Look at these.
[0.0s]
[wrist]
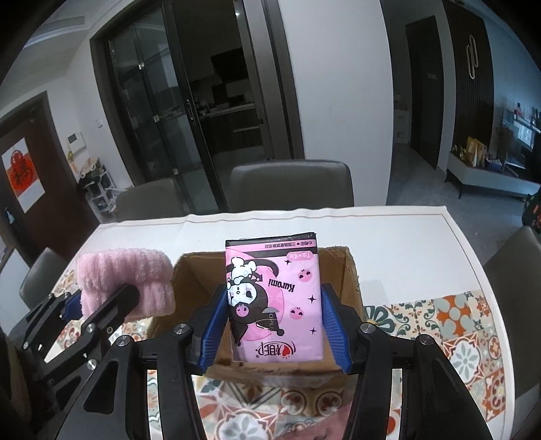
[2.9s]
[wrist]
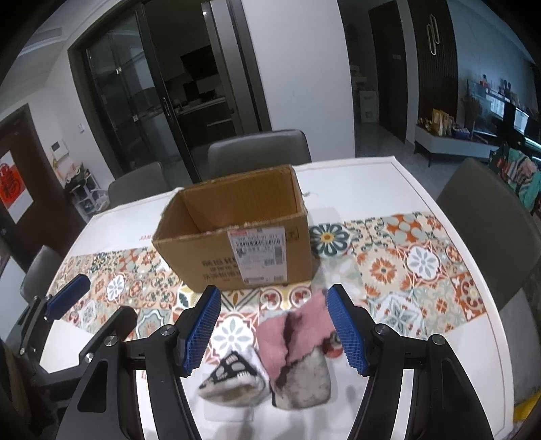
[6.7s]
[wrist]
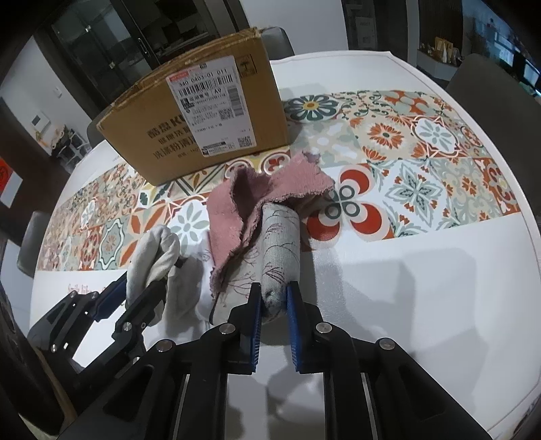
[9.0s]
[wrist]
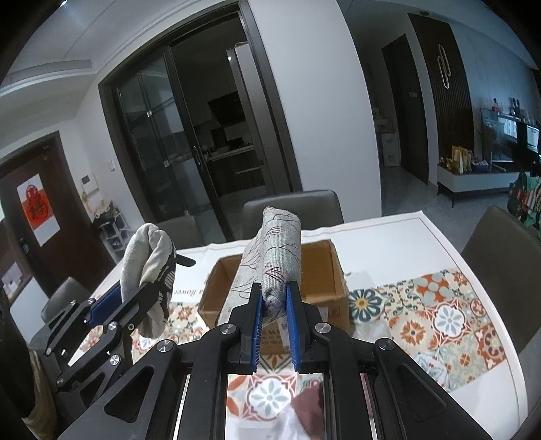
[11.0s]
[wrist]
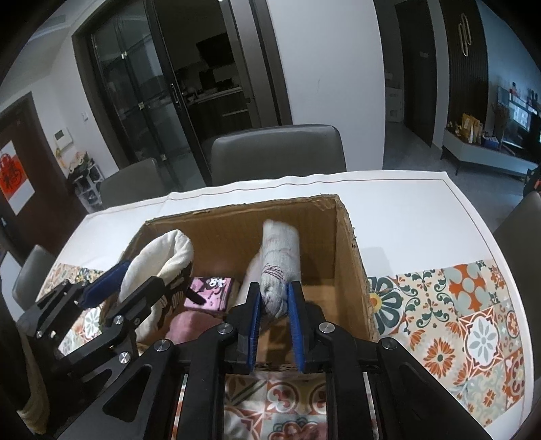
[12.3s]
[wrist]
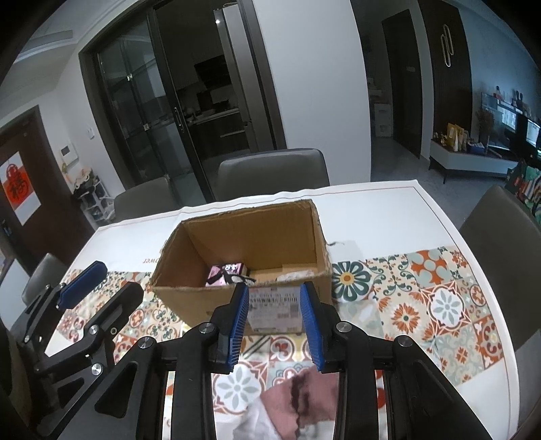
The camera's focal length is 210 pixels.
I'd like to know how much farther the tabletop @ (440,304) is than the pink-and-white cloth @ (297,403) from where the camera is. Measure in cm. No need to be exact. It's 7 centimeters farther away.
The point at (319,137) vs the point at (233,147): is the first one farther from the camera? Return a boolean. False
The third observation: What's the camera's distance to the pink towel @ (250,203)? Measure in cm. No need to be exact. The pink towel @ (250,203) sits about 18 centimeters away.
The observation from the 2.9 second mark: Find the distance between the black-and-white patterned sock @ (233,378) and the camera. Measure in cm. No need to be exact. Looks like 20 centimeters.
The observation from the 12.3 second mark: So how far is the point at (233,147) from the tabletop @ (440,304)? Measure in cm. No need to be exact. Around 346 centimeters, point to point.
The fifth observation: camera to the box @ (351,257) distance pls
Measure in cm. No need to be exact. I'd say 15 centimeters.
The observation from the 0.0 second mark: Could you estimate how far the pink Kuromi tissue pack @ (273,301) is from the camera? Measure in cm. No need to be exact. Its depth is about 11 centimeters.
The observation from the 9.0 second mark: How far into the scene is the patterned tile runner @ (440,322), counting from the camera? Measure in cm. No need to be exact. Looks like 28 centimeters.
